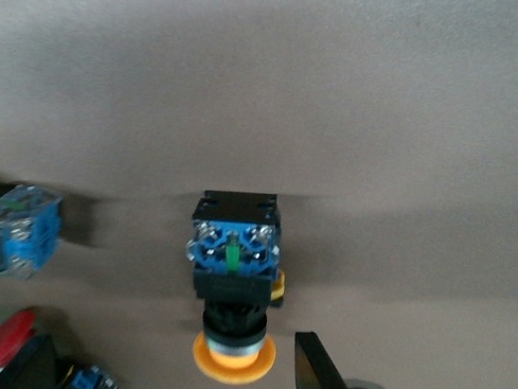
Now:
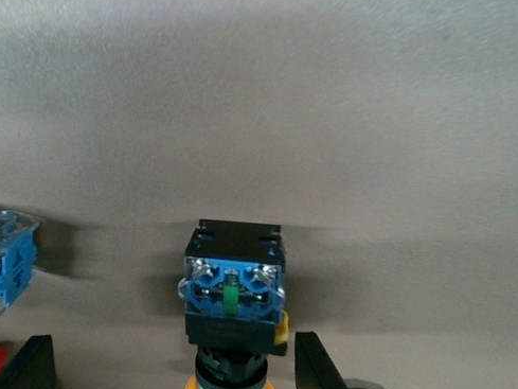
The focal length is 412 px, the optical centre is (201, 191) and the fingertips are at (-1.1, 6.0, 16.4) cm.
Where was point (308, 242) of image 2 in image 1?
[302, 209]
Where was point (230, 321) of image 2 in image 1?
[232, 277]
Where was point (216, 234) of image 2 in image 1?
[219, 202]
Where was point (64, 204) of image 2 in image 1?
[83, 179]
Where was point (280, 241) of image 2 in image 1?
[276, 207]
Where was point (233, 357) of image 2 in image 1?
[235, 310]
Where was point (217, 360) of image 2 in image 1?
[222, 313]
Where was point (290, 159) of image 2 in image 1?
[284, 135]
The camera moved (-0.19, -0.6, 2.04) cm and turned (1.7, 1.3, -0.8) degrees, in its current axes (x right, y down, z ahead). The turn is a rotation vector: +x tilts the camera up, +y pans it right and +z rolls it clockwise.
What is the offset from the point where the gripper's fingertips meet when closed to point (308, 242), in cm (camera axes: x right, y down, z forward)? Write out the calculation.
Same point in image 1: (302, 209)
Lens distortion: small
Without the rotation = (302, 209) rotated by (-1.7, -1.3, 0.8) degrees = (292, 222)
Disparity in y = 222 − 242 = -20 px
Pixels from centre = 222 − 191 = 31 px
Depth = (focal length × move down − pixels from centre × move ahead) / disparity = (412 × (-0.6) − 31 × 2.04) / (-20) = (-247.2 − 63.24) / (-20) = -310.44 / (-20) = 15.5 cm
Right of the camera = (x − centre x) × depth / focal length = (308 − 201) × 15.5 / 412 = 4.0 cm
Down from the camera = (y − centre y) × depth / focal length = (242 − 191) × 15.5 / 412 = 1.9 cm
From the fingertips = (right, down, depth) − fingertips = (4.0, 1.9, 15.5) − (-1.1, 6.0, 16.4) = (5.1, -4.1, -0.9) cm
Is that point where the fingertips would close? no
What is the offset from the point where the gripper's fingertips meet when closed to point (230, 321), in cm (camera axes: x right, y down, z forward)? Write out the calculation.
Same point in image 1: (232, 277)
Lens distortion: small
Without the rotation = (232, 277) rotated by (-1.7, -1.3, 0.8) degrees = (221, 290)
Disparity in y = 290 − 321 = -31 px
Pixels from centre = 290 − 191 = 99 px
Depth = (focal length × move down − pixels from centre × move ahead) / disparity = (412 × (-0.6) − 99 × 2.04) / (-31) = (-247.2 − 201.96) / (-31) = -449.16 / (-31) = 14.5 cm
Right of the camera = (x − centre x) × depth / focal length = (230 − 201) × 14.5 / 412 = 1.0 cm
Down from the camera = (y − centre y) × depth / focal length = (321 − 191) × 14.5 / 412 = 4.6 cm
From the fingertips = (right, down, depth) − fingertips = (1.0, 4.6, 14.5) − (-1.1, 6.0, 16.4) = (2.1, -1.4, -1.9) cm
Is that point where the fingertips would close? maybe
